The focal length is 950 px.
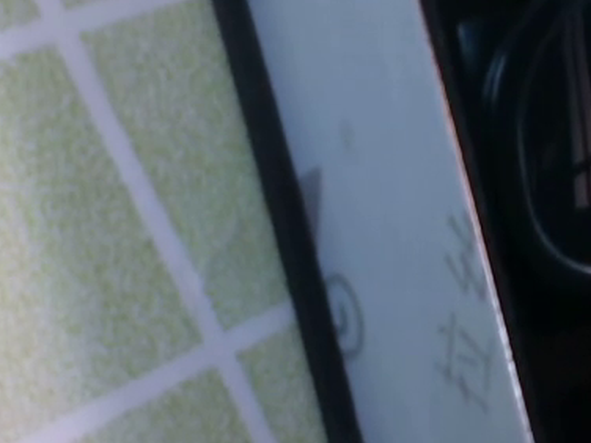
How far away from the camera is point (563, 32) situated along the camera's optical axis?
10.0cm

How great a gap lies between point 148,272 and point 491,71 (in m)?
0.050

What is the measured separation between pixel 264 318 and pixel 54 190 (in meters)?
0.031

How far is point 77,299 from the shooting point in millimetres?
117

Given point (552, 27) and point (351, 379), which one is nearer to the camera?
point (552, 27)

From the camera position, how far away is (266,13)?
0.124 m

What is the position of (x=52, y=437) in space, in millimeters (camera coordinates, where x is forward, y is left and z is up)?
(113, 29, -26)

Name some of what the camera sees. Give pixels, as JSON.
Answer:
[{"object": "glasses case", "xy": [403, 296]}]

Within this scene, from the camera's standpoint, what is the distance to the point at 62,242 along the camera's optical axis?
0.118 meters

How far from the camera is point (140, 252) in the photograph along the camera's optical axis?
0.122 m

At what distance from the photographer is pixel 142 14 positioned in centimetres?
12.8

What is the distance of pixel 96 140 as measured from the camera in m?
0.123

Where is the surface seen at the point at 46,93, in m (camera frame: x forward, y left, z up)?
(0.122, 0.031, 0.016)

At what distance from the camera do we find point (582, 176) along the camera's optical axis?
102mm

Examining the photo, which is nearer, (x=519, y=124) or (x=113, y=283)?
(x=519, y=124)

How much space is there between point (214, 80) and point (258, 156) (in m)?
0.012

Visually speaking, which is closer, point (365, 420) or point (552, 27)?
point (552, 27)
